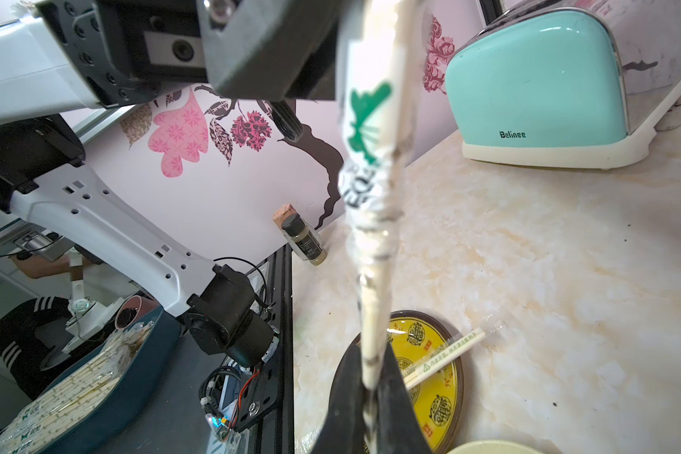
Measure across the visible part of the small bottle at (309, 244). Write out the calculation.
Physical span ~ 11.3 cm
Edge pixels: (286, 217), (323, 260)
Apparent span = sqrt((323 - 286)**2 + (260 - 217)**2) = 57 px
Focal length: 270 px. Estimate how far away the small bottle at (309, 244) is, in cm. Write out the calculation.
Depth = focal length * physical span / apparent span = 270 * 11.3 / 57 = 53.5 cm
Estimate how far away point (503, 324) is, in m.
0.274
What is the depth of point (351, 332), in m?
0.376
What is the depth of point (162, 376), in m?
0.544
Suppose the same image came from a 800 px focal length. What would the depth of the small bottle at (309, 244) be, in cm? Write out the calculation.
Depth = focal length * physical span / apparent span = 800 * 11.3 / 57 = 158.6 cm
